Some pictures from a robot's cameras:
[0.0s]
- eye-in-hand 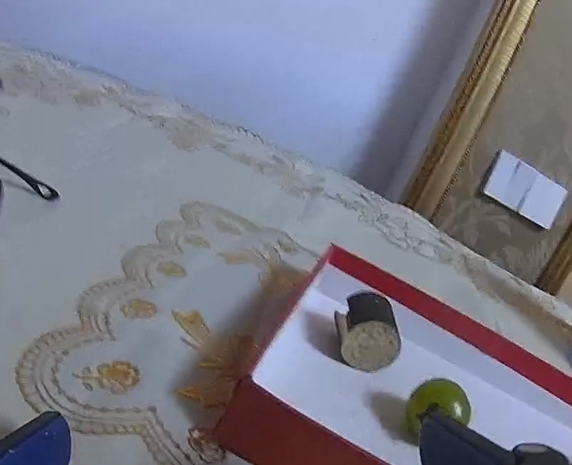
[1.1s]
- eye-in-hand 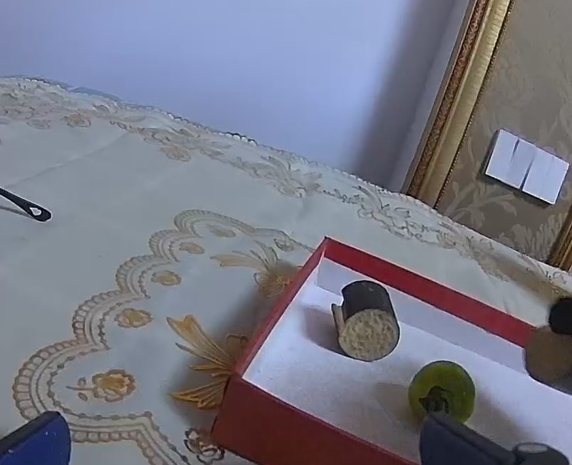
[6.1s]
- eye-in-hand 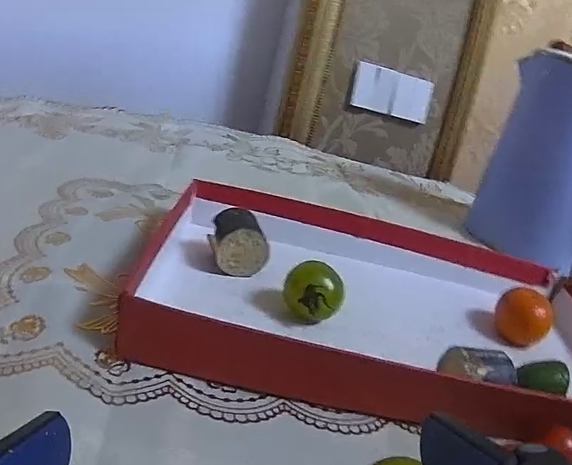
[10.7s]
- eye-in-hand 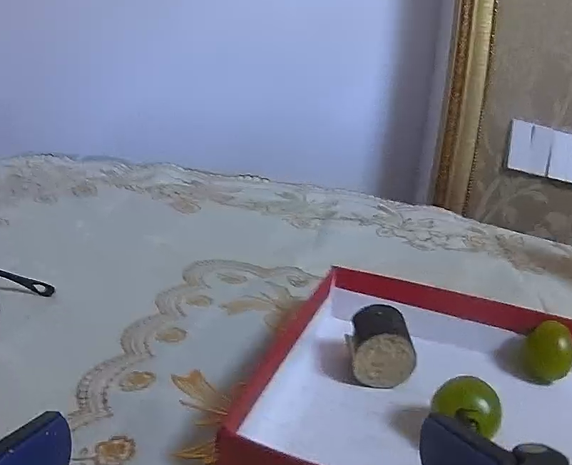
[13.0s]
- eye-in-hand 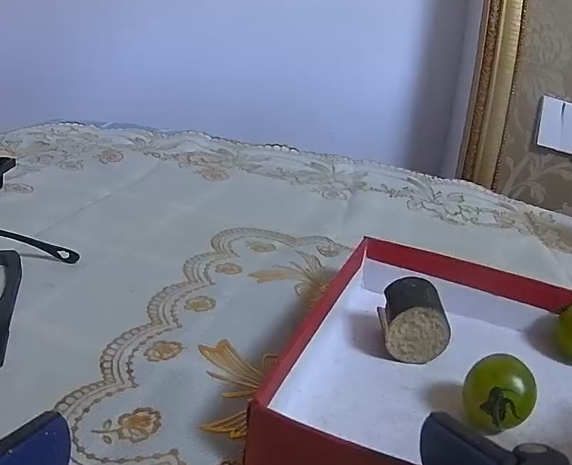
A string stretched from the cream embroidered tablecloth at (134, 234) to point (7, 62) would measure 79.2 centimeters.
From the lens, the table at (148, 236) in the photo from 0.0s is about 32.6 centimeters away.
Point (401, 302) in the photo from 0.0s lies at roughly 35.1 centimeters from the camera.
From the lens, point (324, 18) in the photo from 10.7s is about 91.6 centimeters away.
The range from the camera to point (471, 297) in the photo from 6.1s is 39.3 centimeters.
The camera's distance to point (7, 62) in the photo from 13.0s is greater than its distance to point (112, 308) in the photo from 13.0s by 65.2 centimeters.
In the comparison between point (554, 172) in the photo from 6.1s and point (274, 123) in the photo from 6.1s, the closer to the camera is point (554, 172) in the photo from 6.1s.
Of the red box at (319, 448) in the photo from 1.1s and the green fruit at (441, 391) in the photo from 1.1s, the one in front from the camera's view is the red box.
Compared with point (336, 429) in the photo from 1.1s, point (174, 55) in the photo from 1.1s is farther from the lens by 75.2 centimeters.
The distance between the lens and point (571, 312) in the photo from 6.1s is 38.2 centimeters.
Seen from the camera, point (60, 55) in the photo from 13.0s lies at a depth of 92.5 centimeters.
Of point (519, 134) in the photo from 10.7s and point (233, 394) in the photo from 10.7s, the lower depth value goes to point (233, 394) in the photo from 10.7s.
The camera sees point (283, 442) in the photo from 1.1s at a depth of 18.4 centimeters.
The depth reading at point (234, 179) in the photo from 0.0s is 50.6 centimeters.
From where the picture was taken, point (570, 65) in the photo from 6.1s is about 47.9 centimeters away.
